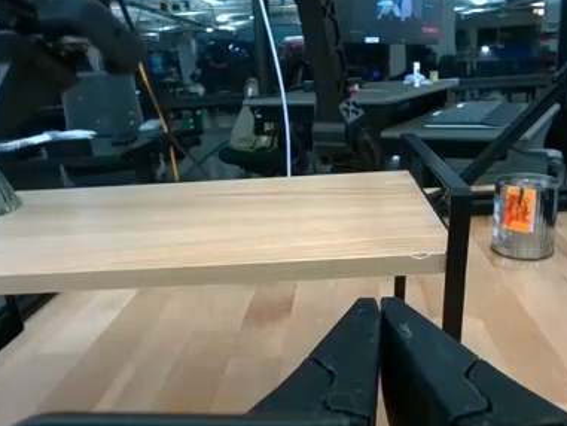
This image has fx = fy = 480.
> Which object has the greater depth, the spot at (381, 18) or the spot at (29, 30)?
spot at (381, 18)
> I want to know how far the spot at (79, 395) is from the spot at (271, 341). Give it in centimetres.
16.4
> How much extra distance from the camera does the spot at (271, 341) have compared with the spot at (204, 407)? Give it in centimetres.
7.7
